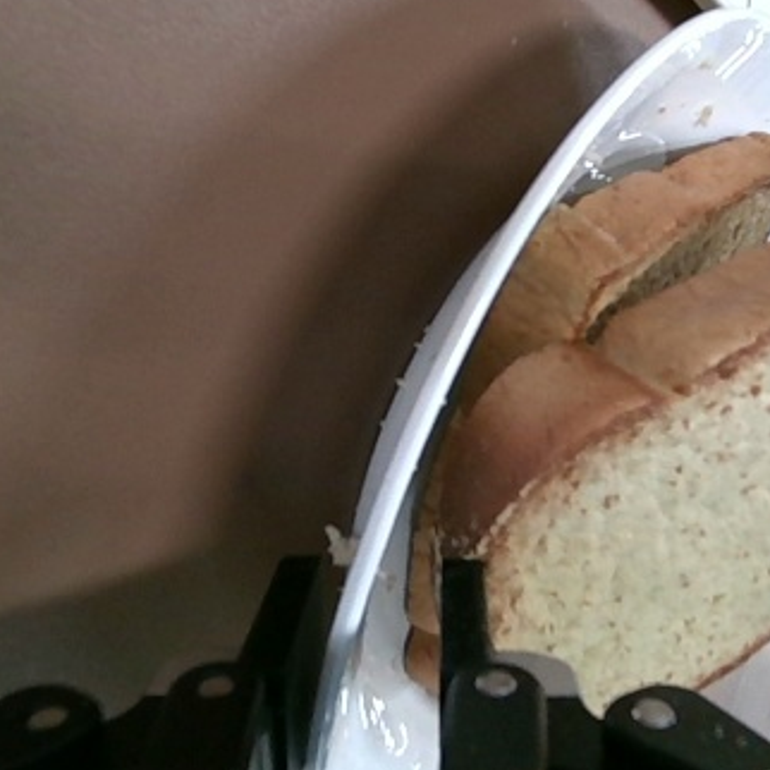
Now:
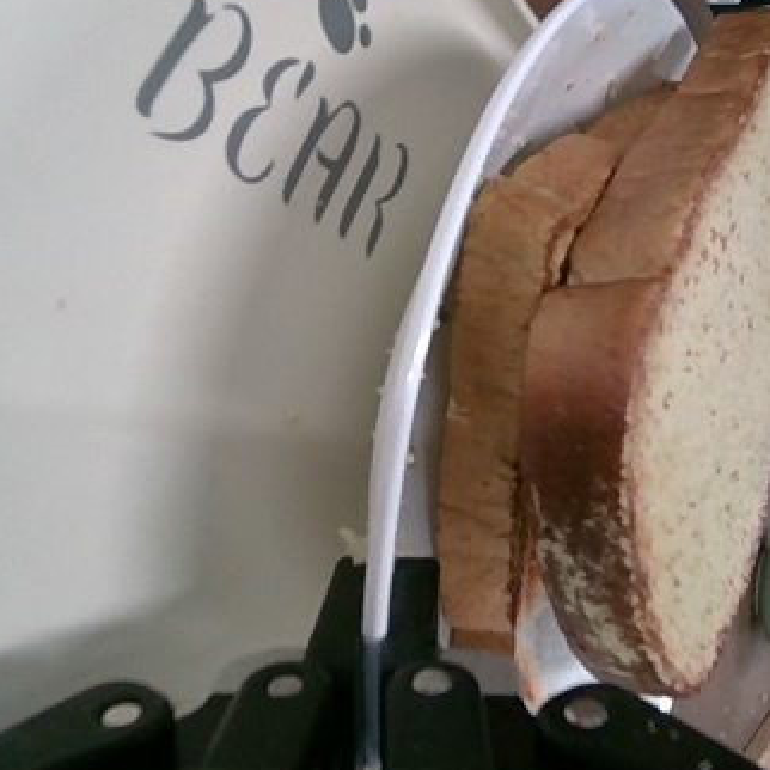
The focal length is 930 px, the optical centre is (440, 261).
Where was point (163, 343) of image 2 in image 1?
out of view
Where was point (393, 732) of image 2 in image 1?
on the gripper
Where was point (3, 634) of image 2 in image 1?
out of view
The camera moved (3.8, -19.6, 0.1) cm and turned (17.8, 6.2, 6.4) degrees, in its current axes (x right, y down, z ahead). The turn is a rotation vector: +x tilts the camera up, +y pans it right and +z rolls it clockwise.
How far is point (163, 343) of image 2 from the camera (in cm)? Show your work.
Match in image 1: out of view, so can't triangulate
Depth by eye ≈ 15.9 cm
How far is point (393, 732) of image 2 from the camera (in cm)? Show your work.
Match in image 1: it moves with the camera, so can't triangulate
Depth by eye ≈ 10.6 cm
